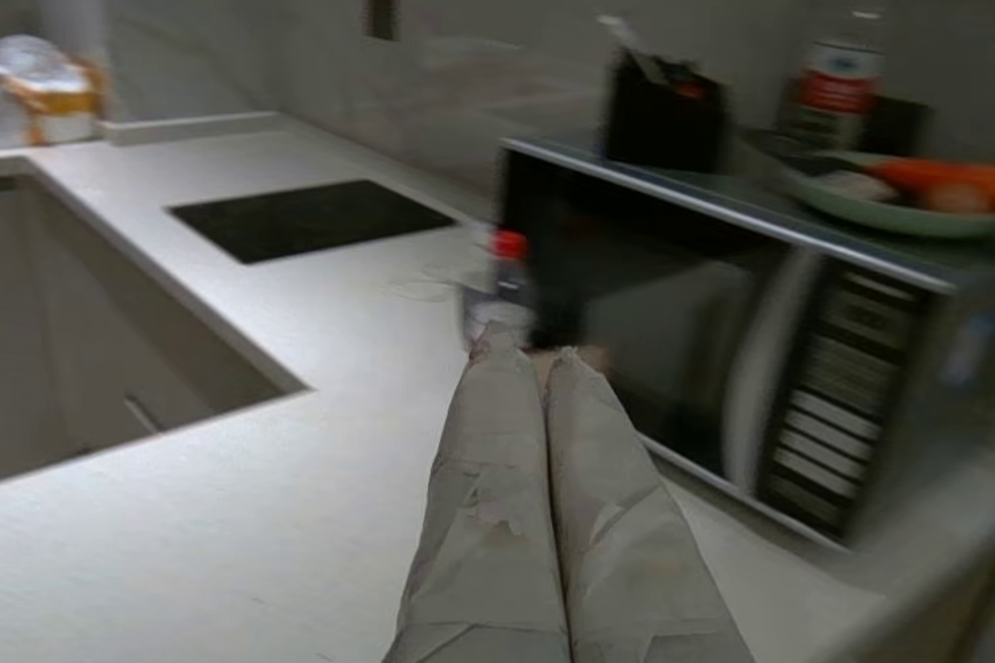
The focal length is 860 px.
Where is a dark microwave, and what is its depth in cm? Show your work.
Location: (800, 336)
Edges: (743, 500), (789, 199)
Span in the image = sqrt((789 - 743)^2 + (500 - 199)^2) = 304 px
True span ≈ 29.0 cm
Depth = focal length * true span / span in the image = 860 * 29.0 / 304 = 82.0 cm
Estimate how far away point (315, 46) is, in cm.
181.7
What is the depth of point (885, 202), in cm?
77.8
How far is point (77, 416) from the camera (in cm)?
202.5
